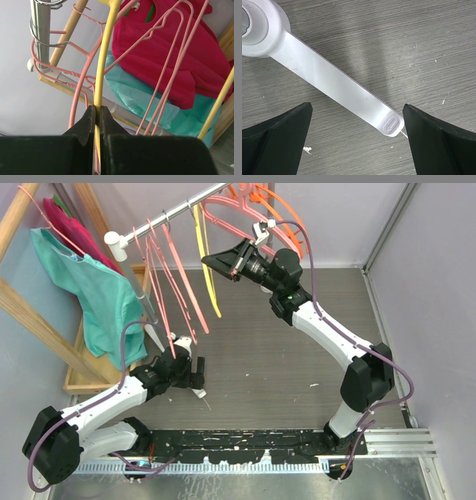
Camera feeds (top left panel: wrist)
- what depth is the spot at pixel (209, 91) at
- about 46.4 cm
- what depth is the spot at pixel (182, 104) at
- about 41.0 cm
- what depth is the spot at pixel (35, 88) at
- about 68.1 cm
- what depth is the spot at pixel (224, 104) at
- about 49.4 cm
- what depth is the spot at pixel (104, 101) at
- about 31.6 cm
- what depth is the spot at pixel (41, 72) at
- about 27.6 cm
